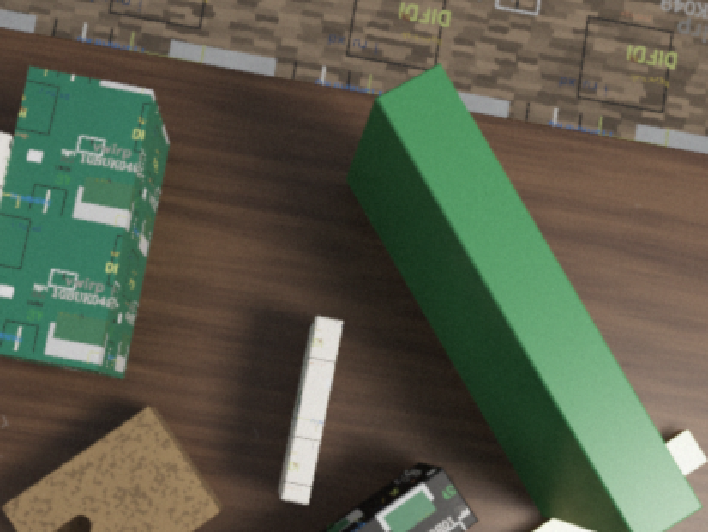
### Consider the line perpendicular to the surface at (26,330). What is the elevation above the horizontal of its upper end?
Around 90 degrees.

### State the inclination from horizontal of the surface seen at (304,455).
Around 0 degrees.

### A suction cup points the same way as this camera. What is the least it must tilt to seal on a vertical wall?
Around 78 degrees.

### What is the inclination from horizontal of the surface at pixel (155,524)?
Around 0 degrees.

